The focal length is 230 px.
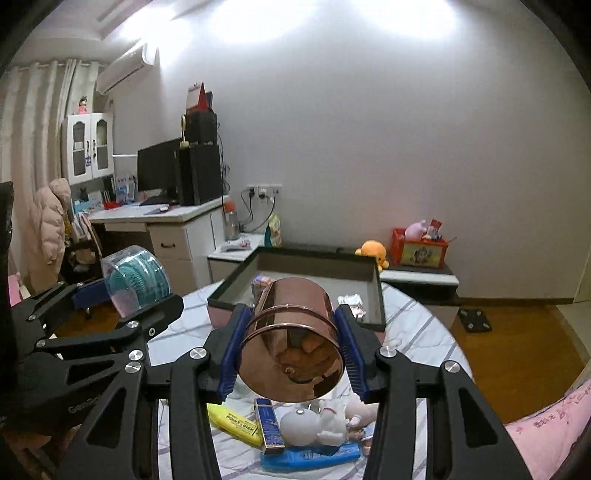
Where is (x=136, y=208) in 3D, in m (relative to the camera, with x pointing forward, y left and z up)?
(1.427, 1.174, 0.343)

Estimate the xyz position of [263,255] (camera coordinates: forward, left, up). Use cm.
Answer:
(54.3, 6.6, -0.5)

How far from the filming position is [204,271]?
1.286 m

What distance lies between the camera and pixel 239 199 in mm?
1518

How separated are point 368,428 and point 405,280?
1.024 meters

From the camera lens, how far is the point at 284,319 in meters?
0.089

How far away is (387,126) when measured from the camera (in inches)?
43.91

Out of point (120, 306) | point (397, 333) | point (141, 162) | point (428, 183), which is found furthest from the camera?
point (141, 162)

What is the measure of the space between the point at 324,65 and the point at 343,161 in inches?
25.59

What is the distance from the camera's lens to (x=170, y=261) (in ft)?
3.921

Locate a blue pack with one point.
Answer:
[313, 454]

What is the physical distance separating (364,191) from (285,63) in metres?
0.988

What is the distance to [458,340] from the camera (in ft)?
3.527

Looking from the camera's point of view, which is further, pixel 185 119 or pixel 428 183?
pixel 428 183

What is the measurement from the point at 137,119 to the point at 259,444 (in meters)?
2.348

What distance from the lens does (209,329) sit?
1.173 feet

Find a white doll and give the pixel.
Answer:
(317, 425)

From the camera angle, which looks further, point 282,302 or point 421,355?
point 421,355

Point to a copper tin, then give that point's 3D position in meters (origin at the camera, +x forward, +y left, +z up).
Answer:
(291, 343), at (0.087, 0.000, -0.036)

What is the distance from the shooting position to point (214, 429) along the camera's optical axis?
19.1 centimetres
